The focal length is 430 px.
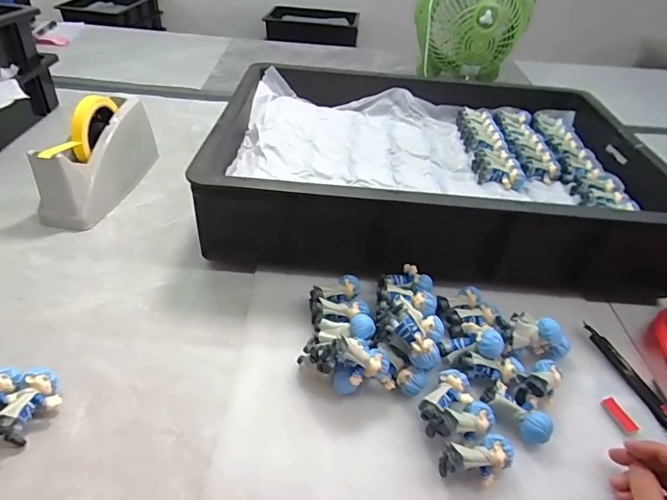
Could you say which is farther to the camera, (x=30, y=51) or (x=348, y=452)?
(x=30, y=51)

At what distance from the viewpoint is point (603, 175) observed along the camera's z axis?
1.991ft

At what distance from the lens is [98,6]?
2.054 m

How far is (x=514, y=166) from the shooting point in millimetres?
615

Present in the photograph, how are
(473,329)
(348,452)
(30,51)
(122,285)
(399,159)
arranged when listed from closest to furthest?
(348,452) < (473,329) < (122,285) < (399,159) < (30,51)

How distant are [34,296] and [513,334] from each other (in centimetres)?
51.3

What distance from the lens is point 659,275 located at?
0.513 m

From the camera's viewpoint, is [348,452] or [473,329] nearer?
[348,452]

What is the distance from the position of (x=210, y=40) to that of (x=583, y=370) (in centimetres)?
120.9

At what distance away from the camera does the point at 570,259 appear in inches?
20.13

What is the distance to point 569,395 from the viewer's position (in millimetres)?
420

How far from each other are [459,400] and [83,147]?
1.813 feet

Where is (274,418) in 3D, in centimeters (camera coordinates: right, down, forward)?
(-5.3, 15.2, 39.0)

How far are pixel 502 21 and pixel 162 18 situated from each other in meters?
2.008

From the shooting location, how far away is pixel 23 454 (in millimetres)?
355

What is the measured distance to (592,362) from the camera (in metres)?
0.454

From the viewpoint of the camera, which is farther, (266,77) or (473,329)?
(266,77)

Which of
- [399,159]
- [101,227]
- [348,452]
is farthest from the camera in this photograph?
[399,159]

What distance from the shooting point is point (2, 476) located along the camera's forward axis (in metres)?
0.341

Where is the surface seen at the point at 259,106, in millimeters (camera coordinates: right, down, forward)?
(-116, -225, 678)

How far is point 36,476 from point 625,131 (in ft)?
2.592

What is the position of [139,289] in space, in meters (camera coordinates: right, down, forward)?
(-0.225, 0.046, 0.500)

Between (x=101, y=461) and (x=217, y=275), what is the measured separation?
0.743ft
